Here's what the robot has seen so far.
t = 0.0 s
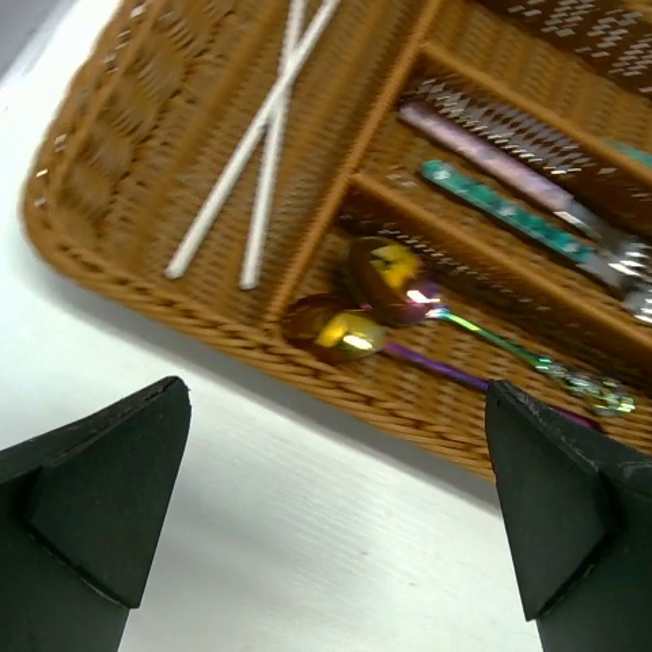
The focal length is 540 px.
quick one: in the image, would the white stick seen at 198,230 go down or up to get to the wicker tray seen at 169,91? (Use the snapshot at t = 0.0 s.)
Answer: up
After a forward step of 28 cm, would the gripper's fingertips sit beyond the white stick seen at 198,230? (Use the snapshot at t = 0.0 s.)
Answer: yes
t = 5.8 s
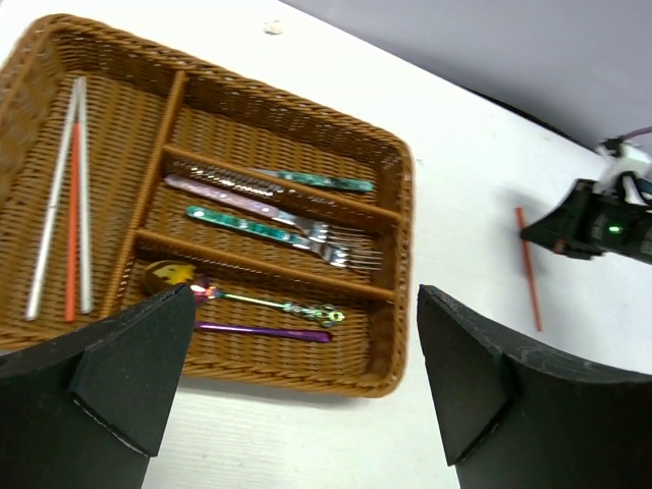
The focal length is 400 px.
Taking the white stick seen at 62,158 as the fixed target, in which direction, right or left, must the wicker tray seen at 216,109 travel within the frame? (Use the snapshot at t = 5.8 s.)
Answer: left
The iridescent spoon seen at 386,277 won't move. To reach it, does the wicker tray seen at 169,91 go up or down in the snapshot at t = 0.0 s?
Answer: down
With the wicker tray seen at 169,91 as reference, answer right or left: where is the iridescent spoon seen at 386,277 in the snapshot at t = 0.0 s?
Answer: right
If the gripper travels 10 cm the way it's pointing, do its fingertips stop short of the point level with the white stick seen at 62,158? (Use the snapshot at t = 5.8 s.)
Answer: yes
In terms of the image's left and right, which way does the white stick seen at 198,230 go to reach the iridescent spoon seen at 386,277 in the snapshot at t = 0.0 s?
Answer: right
